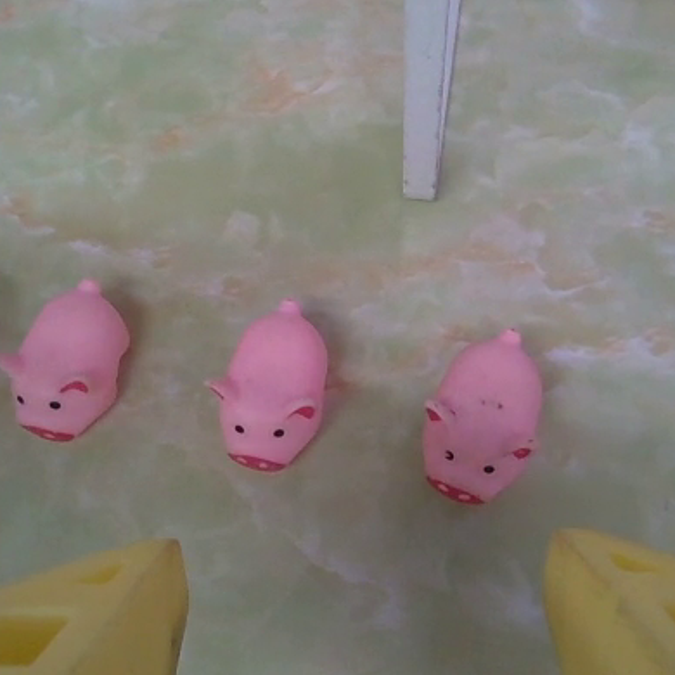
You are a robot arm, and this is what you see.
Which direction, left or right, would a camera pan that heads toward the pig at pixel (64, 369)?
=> left
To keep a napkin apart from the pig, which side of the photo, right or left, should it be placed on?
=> right
